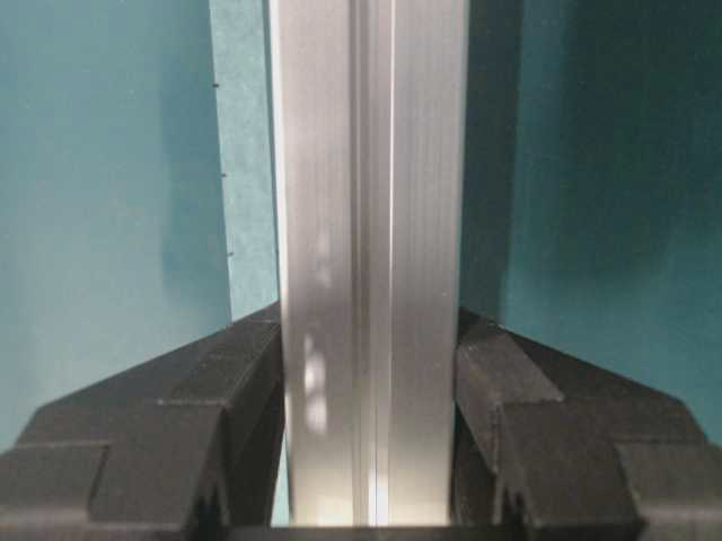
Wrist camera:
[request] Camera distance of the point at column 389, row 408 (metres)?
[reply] 0.118
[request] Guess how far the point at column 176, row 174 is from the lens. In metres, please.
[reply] 0.172
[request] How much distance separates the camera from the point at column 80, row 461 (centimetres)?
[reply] 7.7
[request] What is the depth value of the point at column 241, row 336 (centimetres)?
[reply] 11.6
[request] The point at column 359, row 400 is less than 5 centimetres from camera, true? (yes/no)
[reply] No
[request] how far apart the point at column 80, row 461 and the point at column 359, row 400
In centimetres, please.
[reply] 5.3
